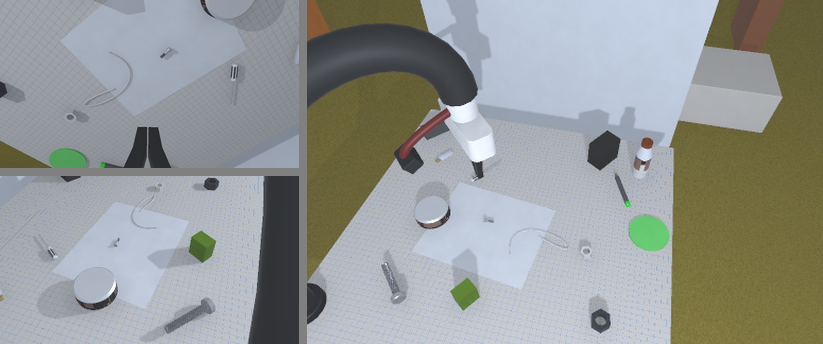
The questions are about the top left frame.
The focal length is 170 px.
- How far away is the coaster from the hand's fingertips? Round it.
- approx. 44 centimeters
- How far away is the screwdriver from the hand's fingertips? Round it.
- approx. 29 centimeters
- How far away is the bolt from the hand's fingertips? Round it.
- approx. 22 centimeters
